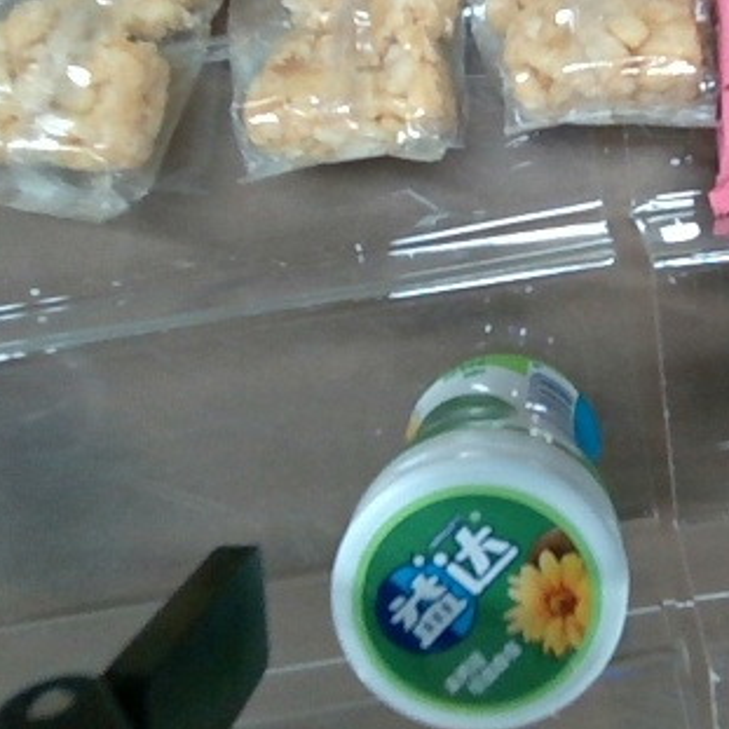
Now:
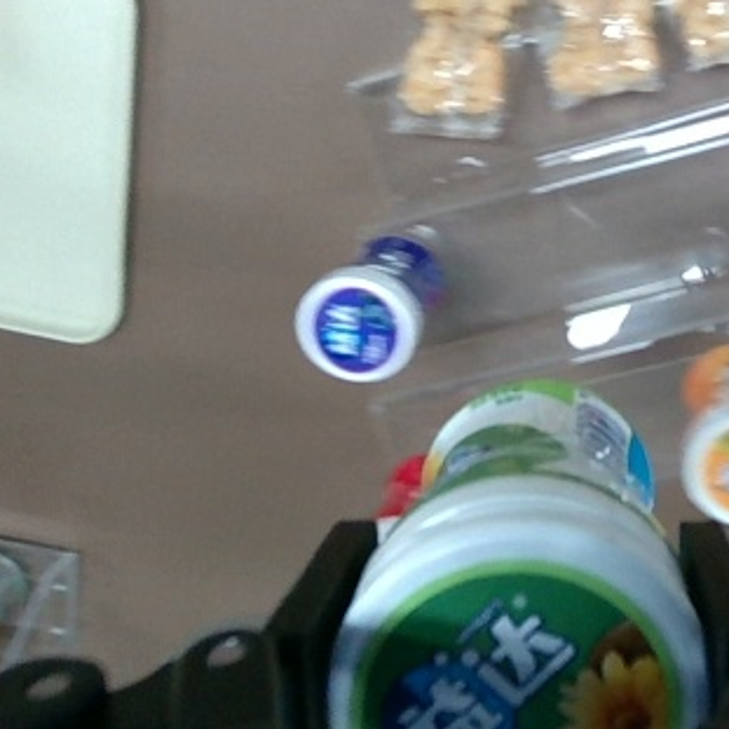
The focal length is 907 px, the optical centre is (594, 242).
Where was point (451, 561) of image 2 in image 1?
moved
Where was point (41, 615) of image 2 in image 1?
out of view
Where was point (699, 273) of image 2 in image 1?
hidden
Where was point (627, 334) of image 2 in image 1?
hidden
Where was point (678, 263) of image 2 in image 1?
hidden
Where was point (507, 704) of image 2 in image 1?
moved
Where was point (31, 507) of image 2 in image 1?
out of view
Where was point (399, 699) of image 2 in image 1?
moved
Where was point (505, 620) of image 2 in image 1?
moved
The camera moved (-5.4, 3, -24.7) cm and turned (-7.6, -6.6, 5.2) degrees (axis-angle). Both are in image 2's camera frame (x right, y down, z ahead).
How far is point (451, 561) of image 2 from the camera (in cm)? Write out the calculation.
In image 1: it moved, so can't triangulate
Depth ≈ 12.4 cm
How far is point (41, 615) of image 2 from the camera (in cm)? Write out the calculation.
In image 1: out of view, so can't triangulate
Depth ≈ 68.5 cm
